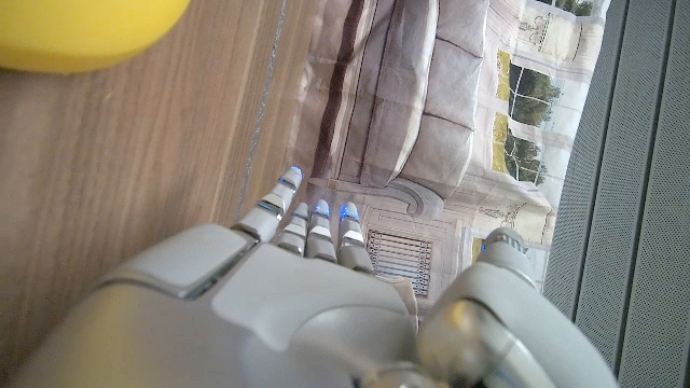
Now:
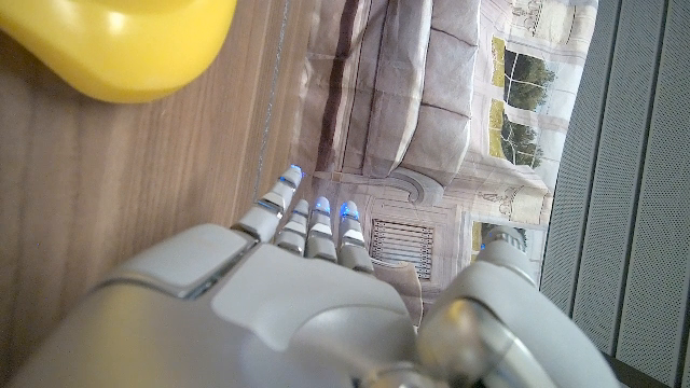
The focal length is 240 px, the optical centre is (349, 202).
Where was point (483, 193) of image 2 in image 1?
[484, 208]
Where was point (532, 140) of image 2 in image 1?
[535, 156]
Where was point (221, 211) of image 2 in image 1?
[196, 216]
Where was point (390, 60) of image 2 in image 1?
[393, 68]
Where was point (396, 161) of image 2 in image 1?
[395, 170]
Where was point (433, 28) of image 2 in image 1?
[438, 37]
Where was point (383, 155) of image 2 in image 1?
[382, 164]
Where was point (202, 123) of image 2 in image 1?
[169, 115]
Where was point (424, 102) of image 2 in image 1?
[426, 112]
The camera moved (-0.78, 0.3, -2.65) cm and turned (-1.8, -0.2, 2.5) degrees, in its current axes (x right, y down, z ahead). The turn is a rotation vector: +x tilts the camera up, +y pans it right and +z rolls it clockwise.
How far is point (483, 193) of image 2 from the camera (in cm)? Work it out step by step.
Match in image 1: (484, 208)
Lens distortion: small
With the camera's turn undone = (484, 208) rotated by (1.8, 0.2, -2.5) degrees = (485, 195)
Parallax in x = 485 - 483 = 2 px, too small to triangulate
Depth by eye ≈ 70.2 cm
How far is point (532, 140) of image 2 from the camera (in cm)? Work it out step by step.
Match in image 1: (535, 156)
Lens distortion: small
With the camera's turn undone = (535, 156) rotated by (1.8, 0.2, -2.5) degrees = (535, 140)
Parallax in x = 535 - 532 = 3 px, too small to triangulate
Depth by eye ≈ 73.2 cm
